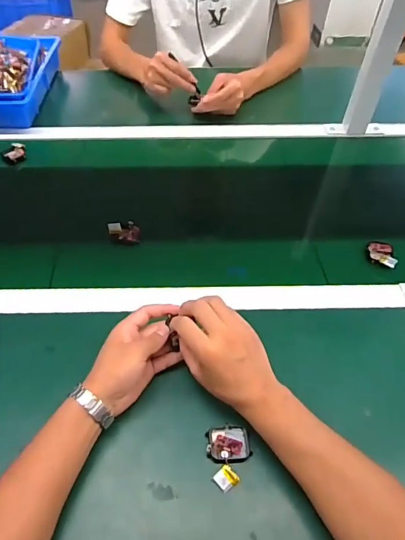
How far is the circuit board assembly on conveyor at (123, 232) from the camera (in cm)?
65.0
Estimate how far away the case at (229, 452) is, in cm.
43.3
